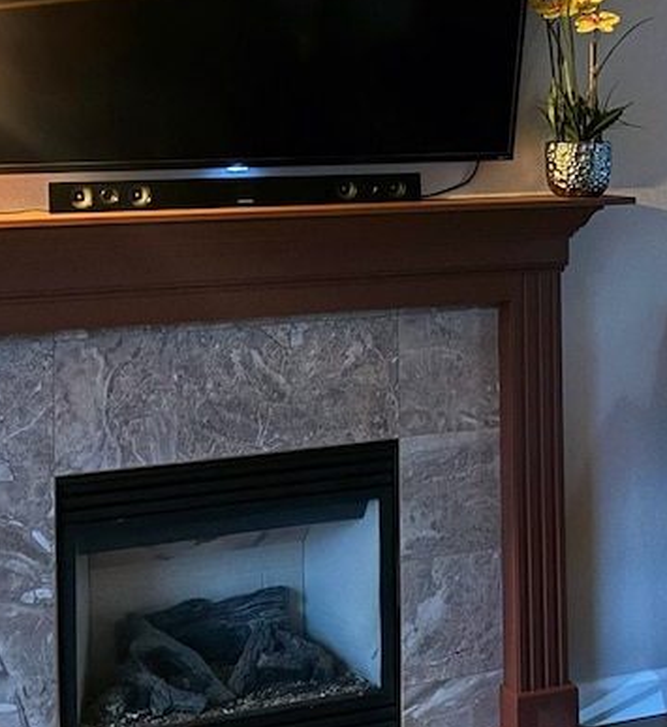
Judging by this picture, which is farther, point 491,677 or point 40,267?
point 491,677

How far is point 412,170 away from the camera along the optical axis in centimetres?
355

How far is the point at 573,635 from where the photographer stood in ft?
12.6

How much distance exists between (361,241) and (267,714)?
3.64 ft

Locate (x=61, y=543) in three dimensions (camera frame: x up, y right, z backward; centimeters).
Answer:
(-39, -58, -332)

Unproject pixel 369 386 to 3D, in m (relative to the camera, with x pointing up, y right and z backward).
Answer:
(-0.05, 0.08, -3.52)

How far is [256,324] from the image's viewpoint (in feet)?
11.1

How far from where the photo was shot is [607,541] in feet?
12.6

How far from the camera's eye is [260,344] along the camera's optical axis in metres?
3.41

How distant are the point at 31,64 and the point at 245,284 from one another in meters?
0.64

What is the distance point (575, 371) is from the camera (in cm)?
376

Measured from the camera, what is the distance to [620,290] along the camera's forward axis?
12.4 feet

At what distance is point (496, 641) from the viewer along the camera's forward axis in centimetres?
369

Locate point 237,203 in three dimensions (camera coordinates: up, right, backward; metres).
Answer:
(0.34, -0.20, -3.27)

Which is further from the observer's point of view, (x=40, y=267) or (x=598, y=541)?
(x=598, y=541)

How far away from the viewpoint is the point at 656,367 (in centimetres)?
385

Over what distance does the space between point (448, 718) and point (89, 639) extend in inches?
34.2

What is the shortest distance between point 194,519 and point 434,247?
813 mm

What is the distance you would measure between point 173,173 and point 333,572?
1065 millimetres

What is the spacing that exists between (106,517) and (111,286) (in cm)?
52
